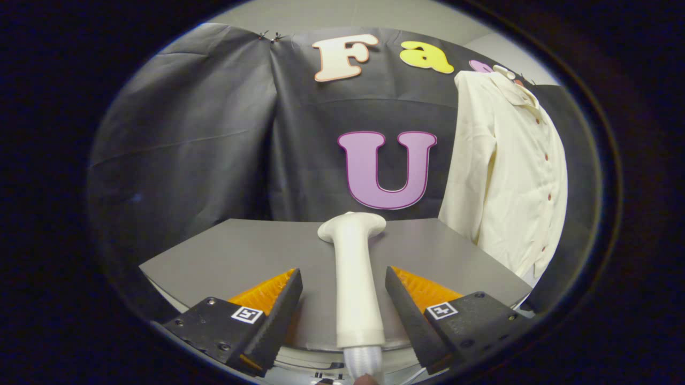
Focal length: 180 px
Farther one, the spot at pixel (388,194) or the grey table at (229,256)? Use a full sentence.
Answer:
In this photo, of the spot at pixel (388,194) and the grey table at (229,256), the more distant one is the spot at pixel (388,194).
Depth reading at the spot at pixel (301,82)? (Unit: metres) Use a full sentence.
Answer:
The distance from the camera to the spot at pixel (301,82) is 0.479 metres.
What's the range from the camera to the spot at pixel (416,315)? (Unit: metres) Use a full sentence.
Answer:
The camera depth at the spot at pixel (416,315) is 0.071 metres.
